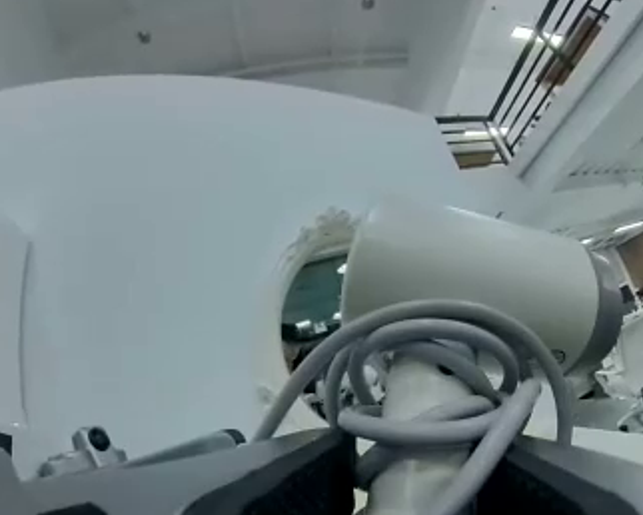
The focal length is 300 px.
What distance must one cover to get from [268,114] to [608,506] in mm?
1312

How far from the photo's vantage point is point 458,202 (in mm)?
977

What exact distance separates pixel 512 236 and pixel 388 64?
5744mm

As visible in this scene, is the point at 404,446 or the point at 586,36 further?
the point at 586,36

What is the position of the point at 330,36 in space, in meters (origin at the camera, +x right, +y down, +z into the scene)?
(-0.048, -3.391, 4.231)

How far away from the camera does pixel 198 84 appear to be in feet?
4.172

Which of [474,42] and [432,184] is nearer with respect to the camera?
[432,184]

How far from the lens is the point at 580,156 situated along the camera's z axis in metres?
2.163

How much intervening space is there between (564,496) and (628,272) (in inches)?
282.86

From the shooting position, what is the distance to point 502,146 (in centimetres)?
304.5

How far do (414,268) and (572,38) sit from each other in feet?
11.090

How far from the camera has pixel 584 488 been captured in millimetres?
42

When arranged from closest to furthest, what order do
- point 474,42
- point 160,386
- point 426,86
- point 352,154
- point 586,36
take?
point 160,386, point 352,154, point 586,36, point 474,42, point 426,86

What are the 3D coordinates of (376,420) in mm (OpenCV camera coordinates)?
(16, 53, 89)

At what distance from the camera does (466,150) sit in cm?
311.9

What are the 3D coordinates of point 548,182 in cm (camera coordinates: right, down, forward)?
(226.9, -84.0, 249.3)

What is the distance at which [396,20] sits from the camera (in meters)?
3.945

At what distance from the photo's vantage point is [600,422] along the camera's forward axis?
169.7 centimetres

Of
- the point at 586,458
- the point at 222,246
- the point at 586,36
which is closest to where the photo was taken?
the point at 586,458

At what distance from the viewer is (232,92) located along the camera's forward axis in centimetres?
123.7

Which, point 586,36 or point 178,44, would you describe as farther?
point 178,44

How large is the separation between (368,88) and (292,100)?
15.301 feet

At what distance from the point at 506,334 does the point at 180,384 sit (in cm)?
84.9
